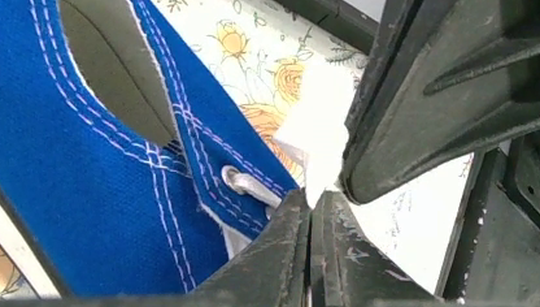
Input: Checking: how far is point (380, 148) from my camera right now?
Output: That's 0.148 metres.
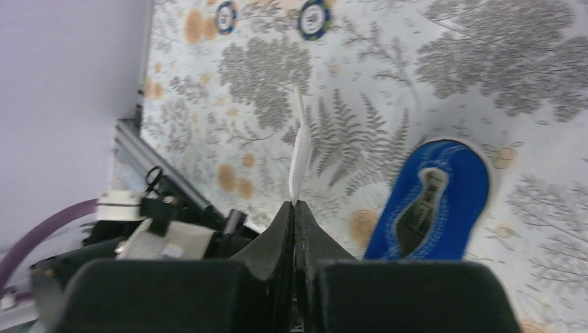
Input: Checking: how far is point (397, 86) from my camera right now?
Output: That's 0.256 metres.
